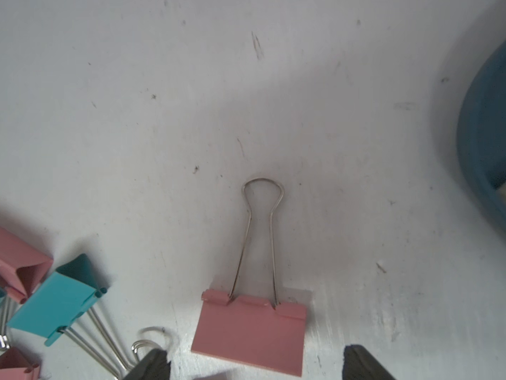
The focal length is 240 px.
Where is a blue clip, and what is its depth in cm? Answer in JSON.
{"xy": [68, 293], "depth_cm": 12.4}
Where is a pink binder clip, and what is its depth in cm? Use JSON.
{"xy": [250, 331], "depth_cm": 10.6}
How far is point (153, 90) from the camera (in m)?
0.117
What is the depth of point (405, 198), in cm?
10.0
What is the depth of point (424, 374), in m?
0.105
